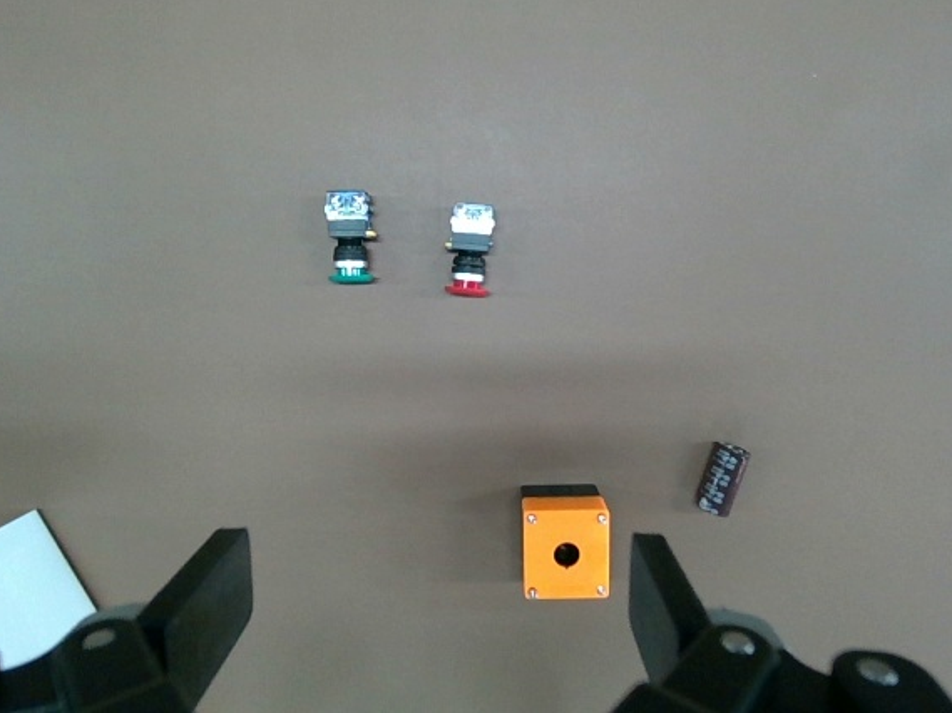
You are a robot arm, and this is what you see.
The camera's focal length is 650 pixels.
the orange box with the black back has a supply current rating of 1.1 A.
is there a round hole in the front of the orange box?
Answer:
yes, there is
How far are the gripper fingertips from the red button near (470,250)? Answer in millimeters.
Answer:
about 408 mm
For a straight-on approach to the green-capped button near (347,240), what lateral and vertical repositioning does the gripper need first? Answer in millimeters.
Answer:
left 108 mm and up 77 mm
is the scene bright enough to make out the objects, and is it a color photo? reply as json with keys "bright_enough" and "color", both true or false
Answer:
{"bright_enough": true, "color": true}
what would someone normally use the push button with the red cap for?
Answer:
it's normally pressed by hand to stop or control a machine or circuit.
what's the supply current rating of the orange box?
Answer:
the orange box is rated for 1.1 A.
